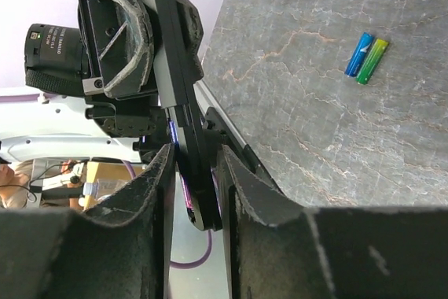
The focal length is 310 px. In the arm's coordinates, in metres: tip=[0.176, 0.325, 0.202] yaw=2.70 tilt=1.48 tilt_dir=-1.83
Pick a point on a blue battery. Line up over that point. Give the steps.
Blue battery: pixel (367, 39)
Going straight down, the gripper lands at: (433, 188)
Gap right in the picture ≈ -0.004 m
Gap up in the picture ≈ 0.141 m
Picture right, in the arm's axes = (cos(yaw), sin(yaw)) = (cos(2.70), sin(2.70)) = (-0.904, 0.427)
Picture up, in the arm's axes = (-sin(yaw), cos(yaw)) = (-0.427, -0.904)
Move = gap right × picture right + gap up × picture up = -0.004 × (-0.904, 0.427) + 0.141 × (-0.427, -0.904) = (-0.057, -0.129) m
Target = tip + move = (0.176, 0.325) + (-0.057, -0.129) = (0.119, 0.196) m
Length of the move = √((-0.057)² + (-0.129)²) = 0.141 m
Already lined up (within 0.02 m)? 0.141 ≥ 0.02, so no
